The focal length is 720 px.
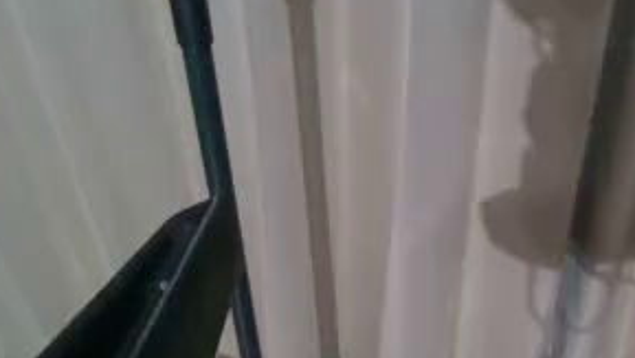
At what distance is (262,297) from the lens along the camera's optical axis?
1134mm

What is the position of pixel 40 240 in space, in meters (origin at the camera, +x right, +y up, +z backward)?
(-0.392, -0.092, -1.126)

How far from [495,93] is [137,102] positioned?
0.449m

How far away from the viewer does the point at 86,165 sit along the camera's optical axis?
1.024 metres

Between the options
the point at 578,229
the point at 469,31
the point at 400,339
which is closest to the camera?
the point at 469,31

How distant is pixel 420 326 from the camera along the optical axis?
1.106 metres

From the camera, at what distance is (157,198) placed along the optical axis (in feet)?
3.496

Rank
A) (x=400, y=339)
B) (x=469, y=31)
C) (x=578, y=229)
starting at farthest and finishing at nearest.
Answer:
(x=400, y=339) → (x=578, y=229) → (x=469, y=31)

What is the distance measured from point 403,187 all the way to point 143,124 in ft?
1.124

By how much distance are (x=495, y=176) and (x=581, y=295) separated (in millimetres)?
230

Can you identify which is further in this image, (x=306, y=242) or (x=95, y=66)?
(x=306, y=242)

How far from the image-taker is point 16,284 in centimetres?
118.6

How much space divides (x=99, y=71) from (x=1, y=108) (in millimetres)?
147

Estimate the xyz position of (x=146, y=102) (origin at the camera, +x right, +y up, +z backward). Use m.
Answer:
(-0.209, 0.094, -0.973)

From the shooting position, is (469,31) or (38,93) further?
(38,93)

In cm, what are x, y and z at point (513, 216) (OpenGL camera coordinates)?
(27.4, -5.1, -98.2)

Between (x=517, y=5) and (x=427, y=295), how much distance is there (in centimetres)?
45.8

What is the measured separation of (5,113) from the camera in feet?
3.258

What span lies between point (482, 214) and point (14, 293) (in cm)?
73.3

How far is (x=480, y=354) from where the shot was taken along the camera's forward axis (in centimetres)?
117.5

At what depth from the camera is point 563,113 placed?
0.858 meters

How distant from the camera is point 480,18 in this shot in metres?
0.822

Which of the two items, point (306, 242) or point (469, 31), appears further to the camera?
point (306, 242)
